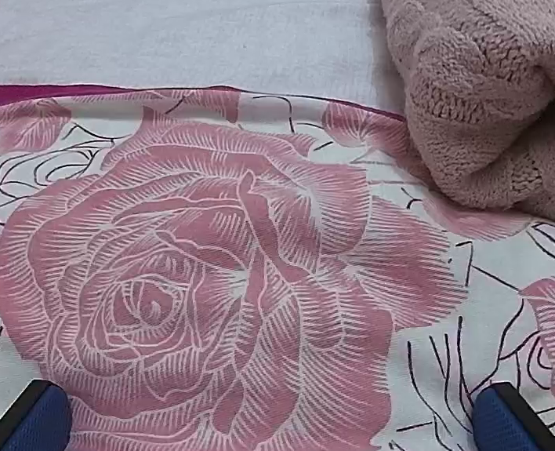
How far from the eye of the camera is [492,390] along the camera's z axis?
0.298 feet

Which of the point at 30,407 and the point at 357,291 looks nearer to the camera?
the point at 30,407

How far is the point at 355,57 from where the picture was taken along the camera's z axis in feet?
0.664

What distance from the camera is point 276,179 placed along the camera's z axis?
14.0cm

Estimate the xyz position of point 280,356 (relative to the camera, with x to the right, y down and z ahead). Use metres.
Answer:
(0.001, 0.028, 0.100)

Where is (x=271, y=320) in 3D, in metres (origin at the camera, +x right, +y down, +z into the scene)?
(-0.001, 0.021, 0.107)

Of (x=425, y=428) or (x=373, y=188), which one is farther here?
(x=373, y=188)

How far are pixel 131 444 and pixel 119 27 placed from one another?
20.7 cm

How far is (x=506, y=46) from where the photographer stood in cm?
11.2

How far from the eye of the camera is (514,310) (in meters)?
0.112

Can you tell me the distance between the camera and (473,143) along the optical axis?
13.0 centimetres

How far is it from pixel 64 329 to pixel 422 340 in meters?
0.083

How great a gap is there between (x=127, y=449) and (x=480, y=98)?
122 millimetres

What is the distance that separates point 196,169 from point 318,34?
11.5 cm

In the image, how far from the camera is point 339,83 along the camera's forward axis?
0.606ft

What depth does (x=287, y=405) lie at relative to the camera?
0.093 m

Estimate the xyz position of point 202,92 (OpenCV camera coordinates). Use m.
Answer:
(-0.028, -0.050, 0.174)

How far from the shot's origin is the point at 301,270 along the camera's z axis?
4.59 inches

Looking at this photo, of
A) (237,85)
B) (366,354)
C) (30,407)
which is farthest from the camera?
(237,85)

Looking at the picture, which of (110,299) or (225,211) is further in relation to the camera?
(225,211)

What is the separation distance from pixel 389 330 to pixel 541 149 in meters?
0.077

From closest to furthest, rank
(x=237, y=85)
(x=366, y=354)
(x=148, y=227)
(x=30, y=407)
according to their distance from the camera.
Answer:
1. (x=30, y=407)
2. (x=366, y=354)
3. (x=148, y=227)
4. (x=237, y=85)
